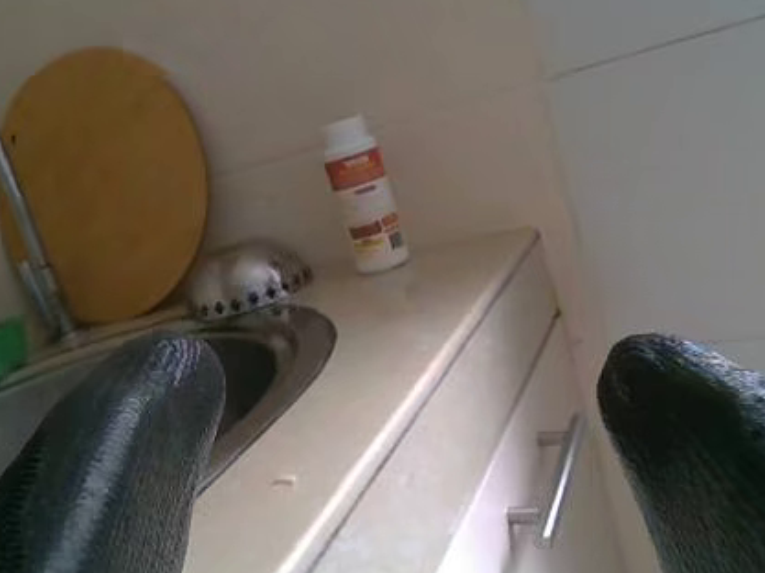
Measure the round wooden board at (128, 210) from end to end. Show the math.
Physical size ≈ 28.0 cm
Edge pixels: (68, 55), (163, 298)
Size in the image = √((163 − 68)² + (298 − 55)²) = 261 px
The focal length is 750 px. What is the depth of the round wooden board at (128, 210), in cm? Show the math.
Depth = focal length × physical size ÷ size in the image = 750 × 28.0 ÷ 261 = 80.5 cm
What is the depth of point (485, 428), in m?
0.440
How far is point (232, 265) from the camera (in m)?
0.677
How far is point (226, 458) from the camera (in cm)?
35.4
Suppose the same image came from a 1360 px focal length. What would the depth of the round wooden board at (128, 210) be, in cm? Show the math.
Depth = focal length × physical size ÷ size in the image = 1360 × 28.0 ÷ 261 = 145.9 cm
